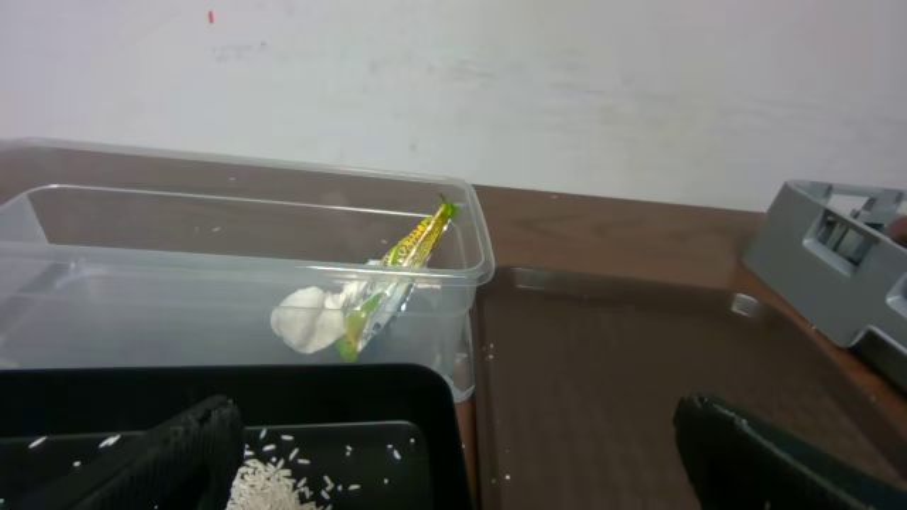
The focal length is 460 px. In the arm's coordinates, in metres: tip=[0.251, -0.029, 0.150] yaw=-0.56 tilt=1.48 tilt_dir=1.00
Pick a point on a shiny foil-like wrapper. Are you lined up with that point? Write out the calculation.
Shiny foil-like wrapper: at (404, 255)
Where the gripper would land if it went straight down: below the picture
Gap right in the picture ~ -0.022 m
Gap up in the picture ~ 0.220 m
Picture right, in the arm's axes = (cos(yaw), sin(yaw)) = (cos(-0.56), sin(-0.56)) = (0.847, -0.531)
Picture up, in the arm's axes = (-sin(yaw), cos(yaw)) = (0.531, 0.847)
Move = gap right * picture right + gap up * picture up = -0.022 * (0.847, -0.531) + 0.220 * (0.531, 0.847) = (0.098, 0.198) m
New position = tip + move = (0.251, -0.029) + (0.098, 0.198) = (0.349, 0.169) m
Distance to move = sqrt(0.098**2 + 0.198**2) = 0.221 m
Lined up (within 0.02 m)? 0.221 >= 0.02, so no
